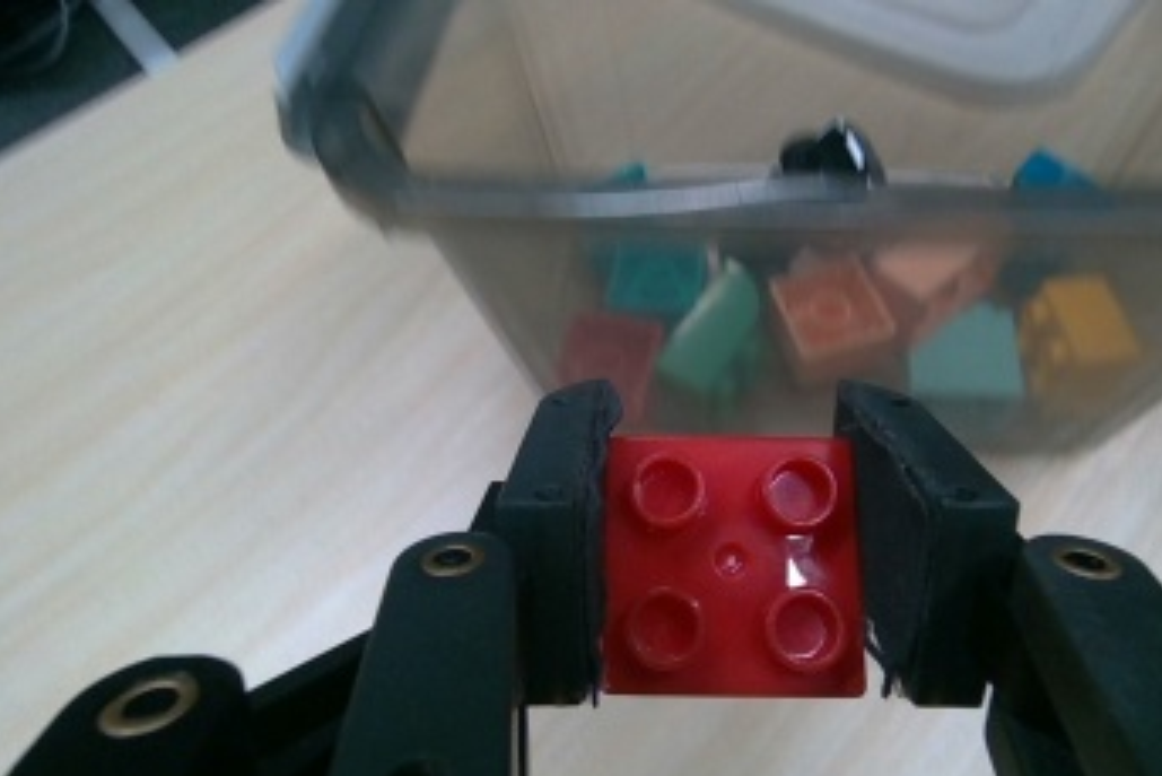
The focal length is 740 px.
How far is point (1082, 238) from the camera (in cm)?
12.6
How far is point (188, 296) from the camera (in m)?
0.309
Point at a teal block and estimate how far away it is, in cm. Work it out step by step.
Pixel: (967, 367)
Endpoints: (913, 354), (1018, 354)
Apparent size = 1018 - 913 = 105 px
Real size ≈ 2.5 cm
Depth = focal length * real size / apparent size = 740 * 2.5 / 105 = 17.6 cm
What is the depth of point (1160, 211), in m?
0.125
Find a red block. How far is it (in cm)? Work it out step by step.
Pixel: (733, 554)
Endpoints: (733, 438), (733, 692)
Apparent size = 692 - 438 = 254 px
Real size ≈ 3.1 cm
Depth = focal length * real size / apparent size = 740 * 3.1 / 254 = 9.0 cm
